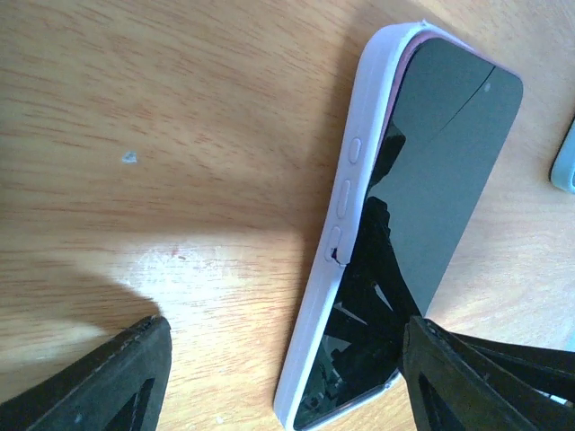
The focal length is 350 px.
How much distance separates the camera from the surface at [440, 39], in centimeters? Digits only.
9.5
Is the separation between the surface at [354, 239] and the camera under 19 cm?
yes
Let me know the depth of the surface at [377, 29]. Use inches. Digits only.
4.1
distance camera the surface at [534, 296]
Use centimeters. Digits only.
32.0
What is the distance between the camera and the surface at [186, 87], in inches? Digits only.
3.1
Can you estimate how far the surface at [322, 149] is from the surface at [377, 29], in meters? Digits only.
0.039
